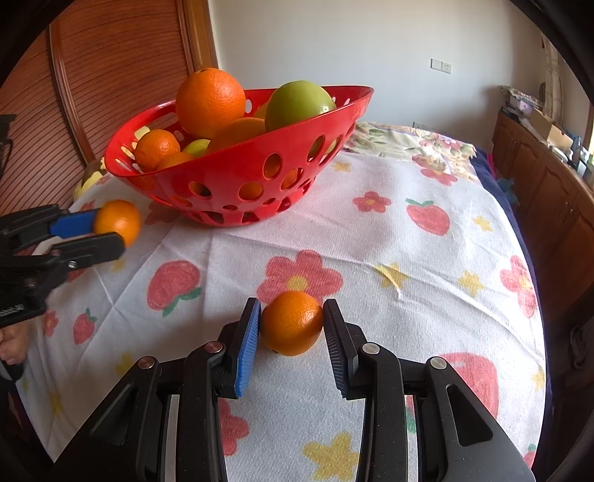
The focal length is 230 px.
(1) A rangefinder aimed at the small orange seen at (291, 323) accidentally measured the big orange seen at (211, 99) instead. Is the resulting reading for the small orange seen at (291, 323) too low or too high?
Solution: Too high.
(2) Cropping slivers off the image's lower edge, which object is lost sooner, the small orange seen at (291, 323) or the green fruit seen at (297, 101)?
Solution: The small orange.
